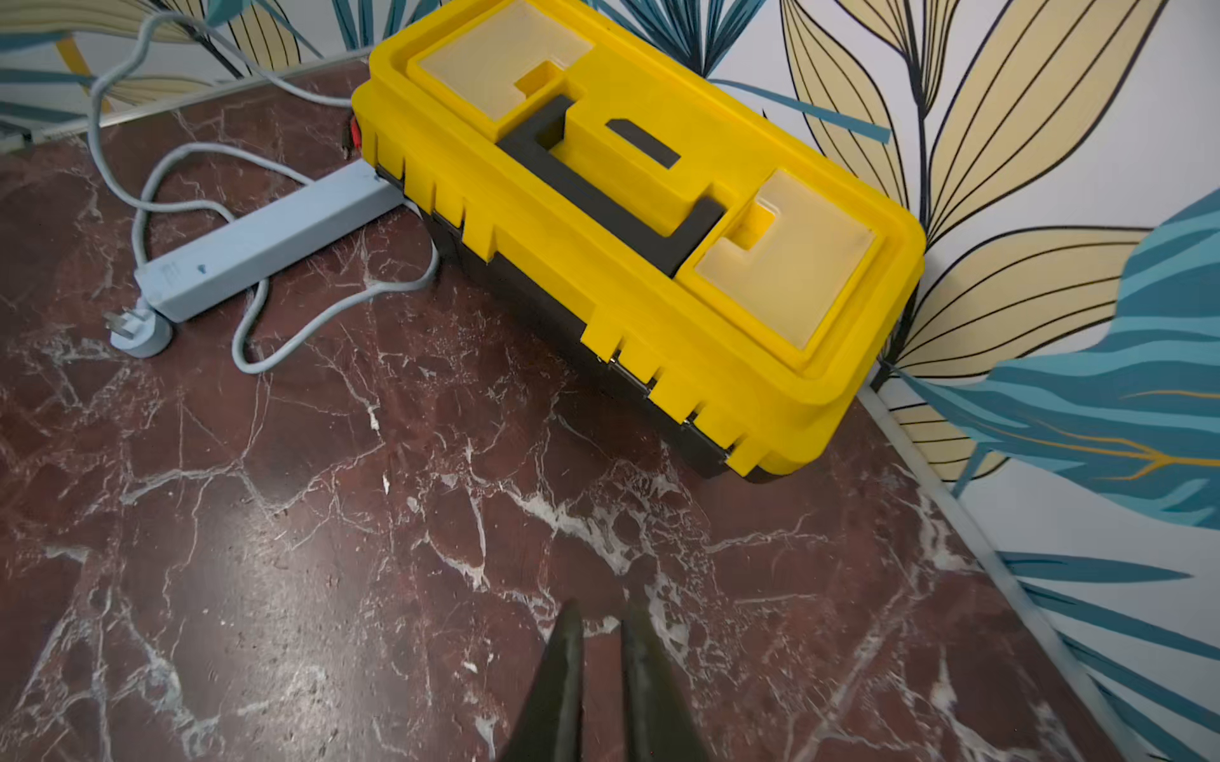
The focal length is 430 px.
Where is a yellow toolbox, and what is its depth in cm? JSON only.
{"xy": [722, 271], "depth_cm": 22.9}
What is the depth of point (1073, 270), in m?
0.271
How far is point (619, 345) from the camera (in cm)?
24.8
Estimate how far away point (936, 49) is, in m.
0.288
